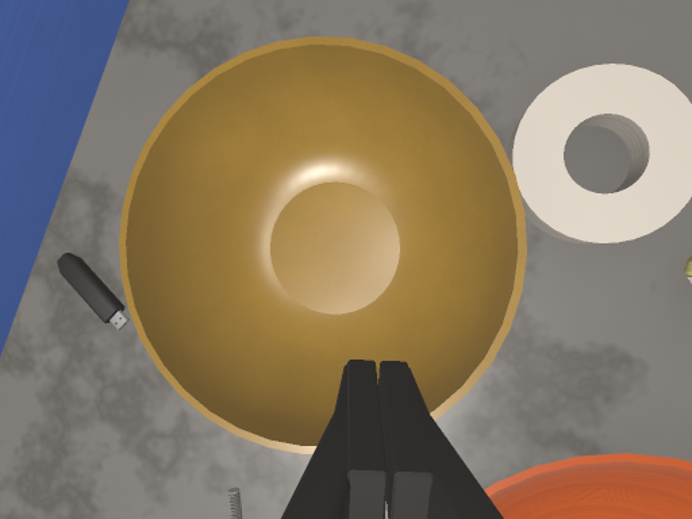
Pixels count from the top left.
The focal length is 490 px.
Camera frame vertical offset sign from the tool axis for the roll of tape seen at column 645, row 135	Up
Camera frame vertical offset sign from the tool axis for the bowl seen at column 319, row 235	Up
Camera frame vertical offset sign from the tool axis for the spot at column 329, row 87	Up
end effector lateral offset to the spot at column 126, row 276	96 mm to the left
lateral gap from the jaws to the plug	137 mm to the left
